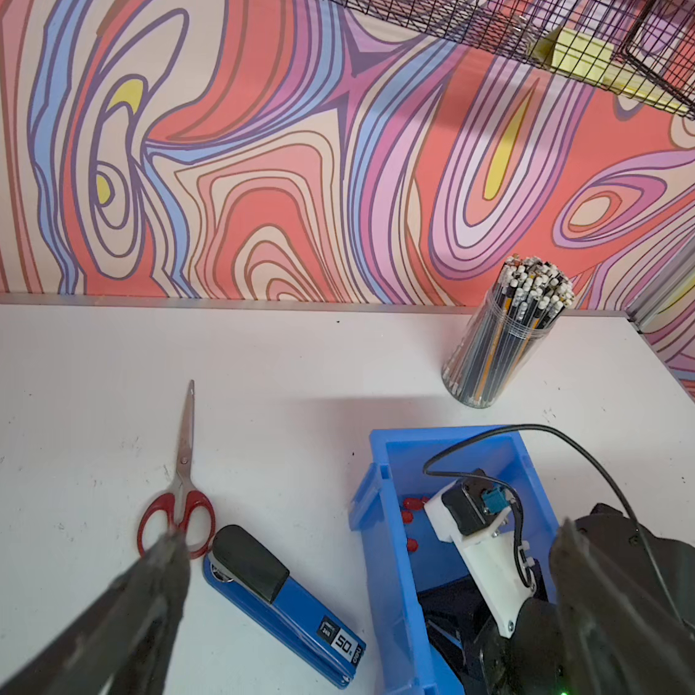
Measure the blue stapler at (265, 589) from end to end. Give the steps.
Real size ~ 14.3 cm
Edge pixels: (211, 544), (357, 665)
Apparent size = sqrt((357 - 211)**2 + (665 - 544)**2) = 190 px
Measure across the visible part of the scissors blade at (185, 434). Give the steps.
Real size ~ 10.2 cm
Edge pixels: (182, 476), (191, 380)
Apparent size = sqrt((191 - 182)**2 + (476 - 380)**2) = 96 px
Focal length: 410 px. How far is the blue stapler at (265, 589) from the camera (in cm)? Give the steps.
Distance from the camera = focal length * real size / apparent size = 410 * 14.3 / 190 = 30.9 cm
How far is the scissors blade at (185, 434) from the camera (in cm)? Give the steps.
Distance from the camera = focal length * real size / apparent size = 410 * 10.2 / 96 = 43.6 cm
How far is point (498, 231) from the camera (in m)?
0.634
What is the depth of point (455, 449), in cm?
39.2
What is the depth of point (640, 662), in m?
0.061
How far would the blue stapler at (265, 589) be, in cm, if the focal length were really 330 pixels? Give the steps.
Distance from the camera = focal length * real size / apparent size = 330 * 14.3 / 190 = 24.8 cm
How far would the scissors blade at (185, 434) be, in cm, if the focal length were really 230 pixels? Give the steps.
Distance from the camera = focal length * real size / apparent size = 230 * 10.2 / 96 = 24.4 cm
